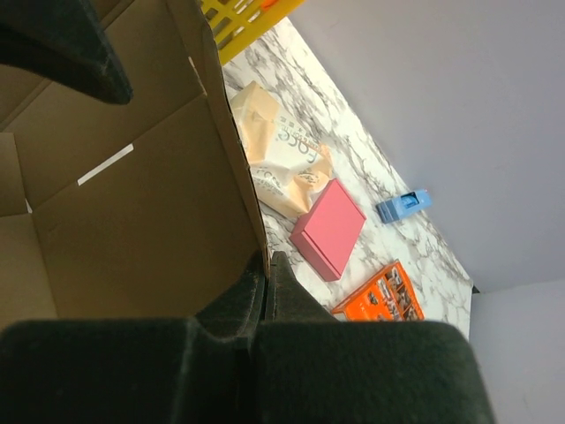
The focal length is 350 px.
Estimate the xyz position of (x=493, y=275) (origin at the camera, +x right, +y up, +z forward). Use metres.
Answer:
(0.468, -0.137, 0.768)

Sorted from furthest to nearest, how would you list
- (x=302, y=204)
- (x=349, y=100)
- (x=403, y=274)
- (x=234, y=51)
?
(x=349, y=100) > (x=403, y=274) > (x=302, y=204) > (x=234, y=51)

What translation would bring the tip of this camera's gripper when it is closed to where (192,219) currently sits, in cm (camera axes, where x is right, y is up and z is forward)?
(-4.1, 1.7, 2.5)

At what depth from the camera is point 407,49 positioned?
1.879ft

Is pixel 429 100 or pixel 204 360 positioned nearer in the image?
pixel 204 360

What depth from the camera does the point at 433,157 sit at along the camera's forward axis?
66.6 centimetres

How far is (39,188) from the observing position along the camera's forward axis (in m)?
0.246

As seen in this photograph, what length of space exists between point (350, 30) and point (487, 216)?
0.446m

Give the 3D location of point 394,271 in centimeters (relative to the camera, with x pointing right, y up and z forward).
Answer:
(16.7, -8.8, 52.9)

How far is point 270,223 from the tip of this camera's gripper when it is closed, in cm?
27.5

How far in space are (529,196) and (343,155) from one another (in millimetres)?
355

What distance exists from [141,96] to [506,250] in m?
0.769

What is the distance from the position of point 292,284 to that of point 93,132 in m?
0.174

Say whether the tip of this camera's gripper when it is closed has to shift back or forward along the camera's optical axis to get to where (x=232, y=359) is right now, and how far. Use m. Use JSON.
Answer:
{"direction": "back", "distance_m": 0.101}

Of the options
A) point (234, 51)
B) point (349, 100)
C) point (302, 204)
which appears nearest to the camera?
point (234, 51)

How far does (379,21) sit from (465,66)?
158mm

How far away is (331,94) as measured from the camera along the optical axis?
63.6 cm

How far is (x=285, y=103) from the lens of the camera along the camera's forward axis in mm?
527

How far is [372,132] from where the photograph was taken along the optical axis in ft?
2.263

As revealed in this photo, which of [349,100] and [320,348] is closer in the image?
[320,348]

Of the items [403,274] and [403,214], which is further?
[403,214]

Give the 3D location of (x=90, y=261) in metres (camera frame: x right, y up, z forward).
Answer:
(-0.126, -0.031, 0.223)

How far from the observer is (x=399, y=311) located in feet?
1.644

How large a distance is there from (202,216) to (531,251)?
29.64 inches

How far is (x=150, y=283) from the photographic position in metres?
0.196

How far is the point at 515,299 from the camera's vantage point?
73.8cm

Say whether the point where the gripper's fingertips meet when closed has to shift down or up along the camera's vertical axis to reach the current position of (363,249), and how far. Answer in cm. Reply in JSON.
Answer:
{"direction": "down", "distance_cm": 3.6}
